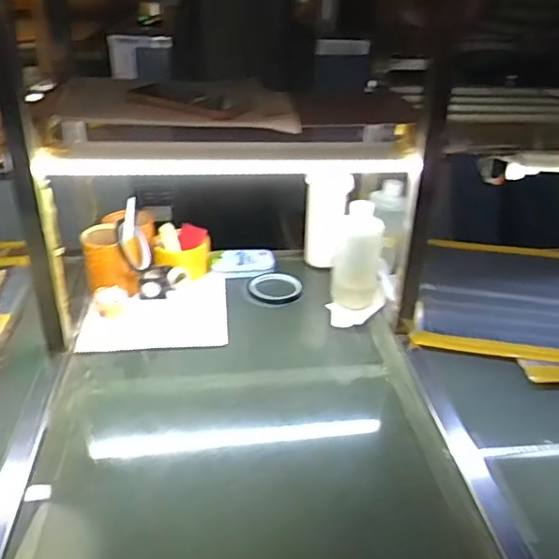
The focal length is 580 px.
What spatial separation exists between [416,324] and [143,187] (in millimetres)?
1348

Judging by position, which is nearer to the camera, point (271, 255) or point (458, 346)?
point (458, 346)

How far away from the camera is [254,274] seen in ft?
3.348

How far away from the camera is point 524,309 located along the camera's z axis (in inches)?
39.48

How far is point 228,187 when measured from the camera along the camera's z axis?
2069 millimetres

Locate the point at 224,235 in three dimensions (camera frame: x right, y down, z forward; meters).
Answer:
(-0.206, -0.164, 2.178)

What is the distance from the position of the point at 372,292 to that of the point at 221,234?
1.288m

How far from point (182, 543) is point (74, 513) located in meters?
0.117

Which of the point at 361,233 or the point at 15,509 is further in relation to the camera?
the point at 361,233

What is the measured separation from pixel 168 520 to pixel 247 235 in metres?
1.554

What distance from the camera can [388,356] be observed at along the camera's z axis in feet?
2.734

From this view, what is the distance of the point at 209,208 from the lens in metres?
2.174

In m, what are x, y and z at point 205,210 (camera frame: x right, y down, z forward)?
(-0.279, -0.261, 2.193)

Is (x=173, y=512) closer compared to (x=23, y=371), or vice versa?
(x=173, y=512)

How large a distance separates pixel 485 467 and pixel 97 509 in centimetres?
42.0

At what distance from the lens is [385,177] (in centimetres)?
101.2

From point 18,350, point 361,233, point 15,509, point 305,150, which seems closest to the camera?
point 15,509

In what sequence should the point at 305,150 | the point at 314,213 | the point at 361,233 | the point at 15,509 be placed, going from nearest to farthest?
the point at 15,509, the point at 305,150, the point at 361,233, the point at 314,213

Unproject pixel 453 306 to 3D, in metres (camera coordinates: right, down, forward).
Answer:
(0.310, 0.048, 1.031)

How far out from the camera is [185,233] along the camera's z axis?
105.2 cm

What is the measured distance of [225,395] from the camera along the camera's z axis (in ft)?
2.642

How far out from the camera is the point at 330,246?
3.260 ft

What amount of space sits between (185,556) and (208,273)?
0.538 meters
